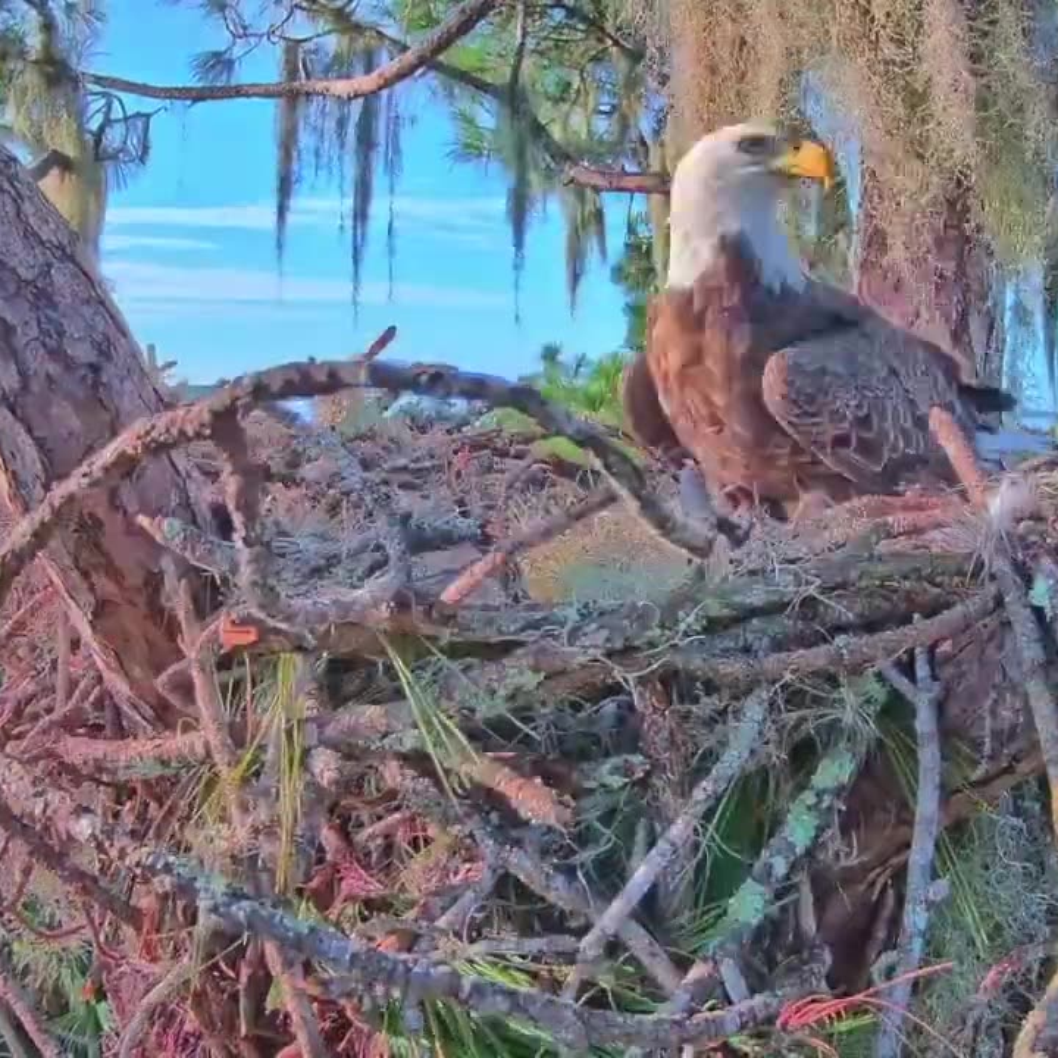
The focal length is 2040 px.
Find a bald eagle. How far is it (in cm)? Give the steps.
Location: (786, 350)
Edges: (670, 193), (902, 490)
Span in pixels = sqrt((902 - 670)^2 + (490 - 193)^2) = 377 px
Actual span: about 75.8 cm
Depth = focal length * actual span / span in pixels = 2040 * 75.8 / 377 = 410.2 cm
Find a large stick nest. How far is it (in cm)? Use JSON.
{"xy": [418, 736], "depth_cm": 272.1}
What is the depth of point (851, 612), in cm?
285.2
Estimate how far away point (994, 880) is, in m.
2.978
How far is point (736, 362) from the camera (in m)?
4.045
